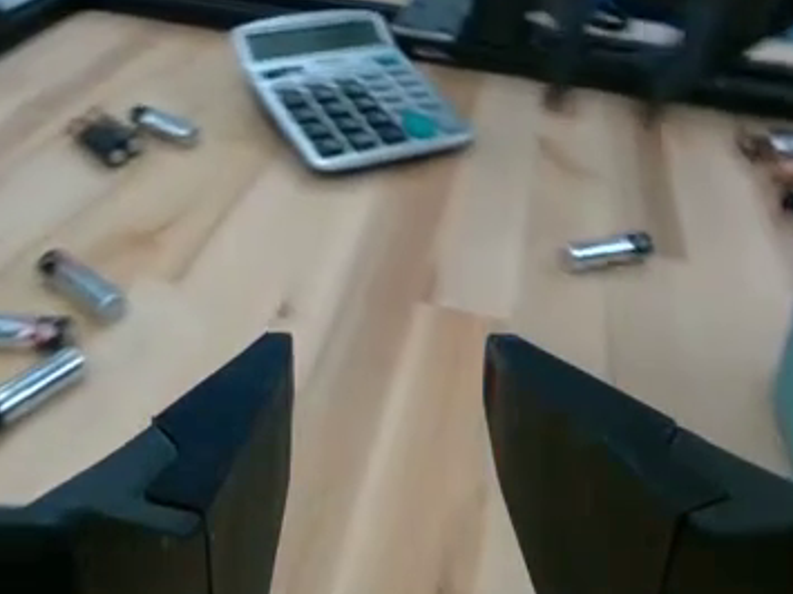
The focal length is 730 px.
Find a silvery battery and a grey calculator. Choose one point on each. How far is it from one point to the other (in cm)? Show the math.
Silvery battery: pixel (626, 248), depth ~ 38.2 cm
Grey calculator: pixel (354, 103), depth ~ 47.9 cm
Offset in the image plane ~ 17.0 cm
Depth offset = 47.9 - 38.2 = 9.7 cm
Distance = sqrt(offset in the image plane**2 + depth offset**2) = sqrt(17.0**2 + 9.7**2) = 19.6 cm
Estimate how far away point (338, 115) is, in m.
0.466
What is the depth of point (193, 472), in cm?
6.5
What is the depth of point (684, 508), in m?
0.058
